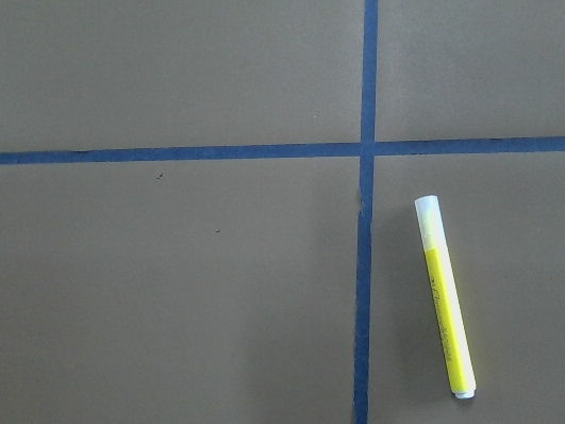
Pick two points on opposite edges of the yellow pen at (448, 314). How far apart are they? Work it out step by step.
Actual size ≈ 13.3 cm
Endpoints: (424, 196), (465, 397)
Size in the image = √((465 − 424)² + (397 − 196)²) = 205 px
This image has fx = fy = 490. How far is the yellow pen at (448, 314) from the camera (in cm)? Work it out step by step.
Distance from the camera = focal length × actual size ÷ size in the image = 490 × 13.3 ÷ 205 = 31.8 cm
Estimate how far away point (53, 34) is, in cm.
41.0
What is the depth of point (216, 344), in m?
0.356
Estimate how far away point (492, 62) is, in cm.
34.6
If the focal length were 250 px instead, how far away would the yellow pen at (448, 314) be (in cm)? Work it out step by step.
Distance from the camera = focal length × actual size ÷ size in the image = 250 × 13.3 ÷ 205 = 16.2 cm
